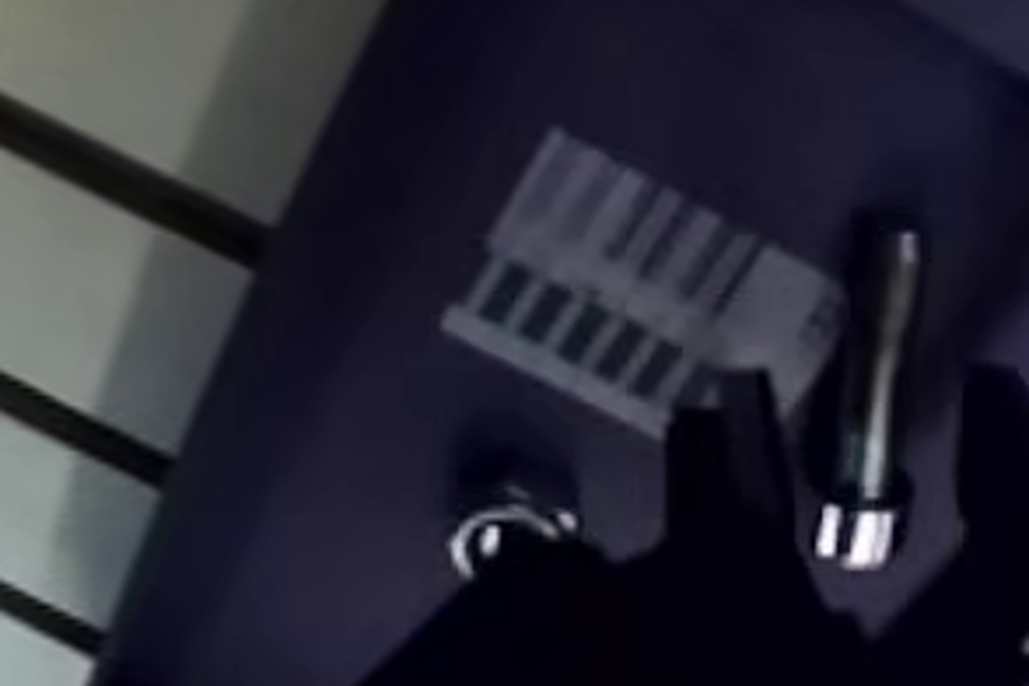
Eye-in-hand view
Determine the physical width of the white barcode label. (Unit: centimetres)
It measures about 5.0 centimeters.

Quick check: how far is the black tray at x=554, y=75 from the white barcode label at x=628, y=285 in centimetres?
approx 3.2 centimeters

